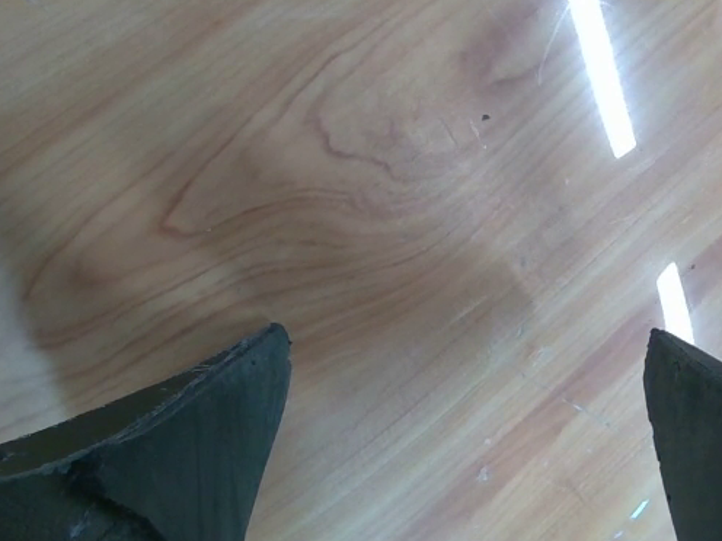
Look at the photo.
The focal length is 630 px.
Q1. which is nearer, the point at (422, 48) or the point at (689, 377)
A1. The point at (689, 377)

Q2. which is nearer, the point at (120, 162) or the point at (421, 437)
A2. The point at (120, 162)

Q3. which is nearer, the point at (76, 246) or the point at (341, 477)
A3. The point at (76, 246)

